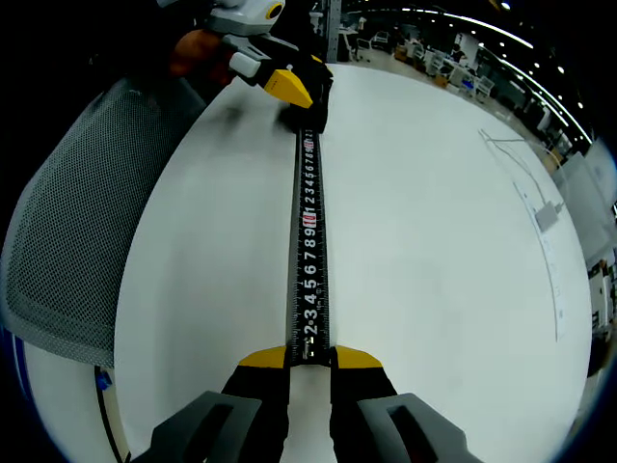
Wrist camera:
closest to cam between the spot at (257, 324) and the spot at (291, 351)?
A) the spot at (291, 351) B) the spot at (257, 324)
Answer: A
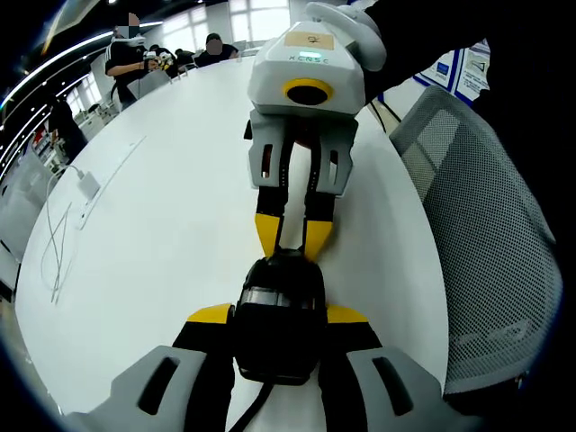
closest to cam between the spot at (162, 324) and the spot at (346, 101)?
A) the spot at (346, 101) B) the spot at (162, 324)
Answer: A
